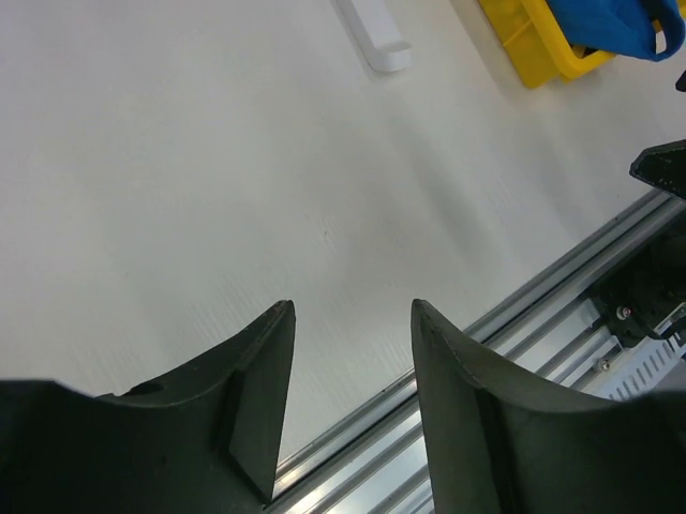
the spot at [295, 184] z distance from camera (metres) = 0.32
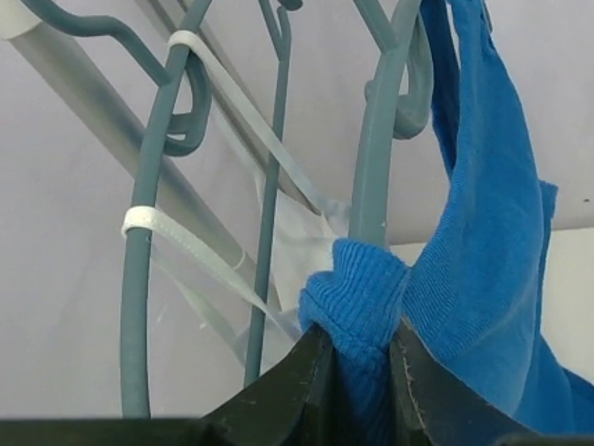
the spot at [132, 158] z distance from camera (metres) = 0.25
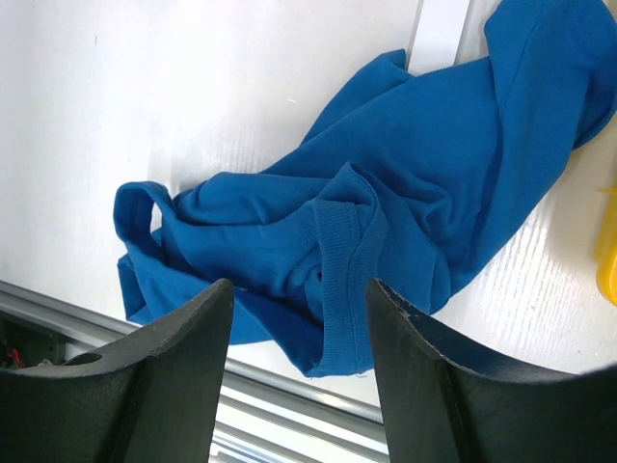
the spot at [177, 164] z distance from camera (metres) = 0.34
